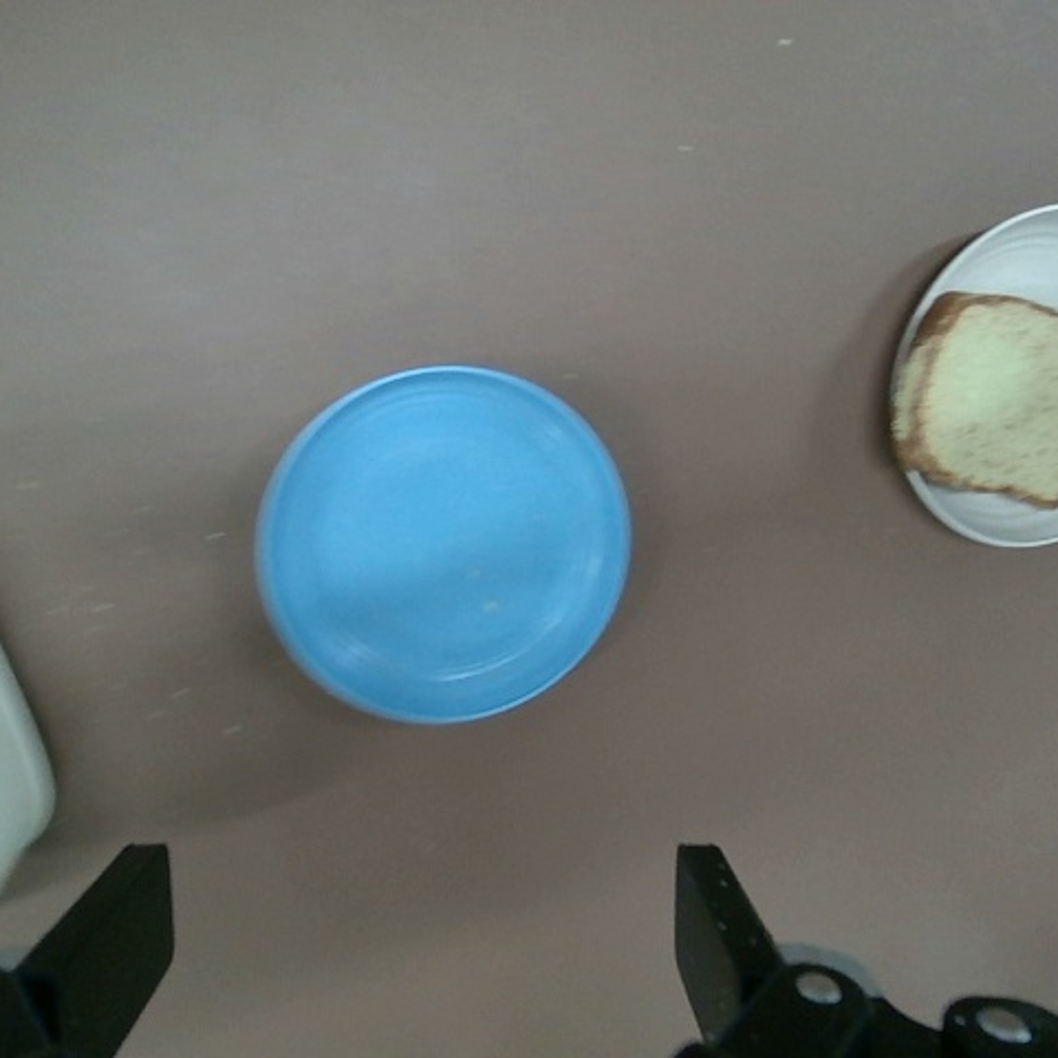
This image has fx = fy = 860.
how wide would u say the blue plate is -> 8.0 inches
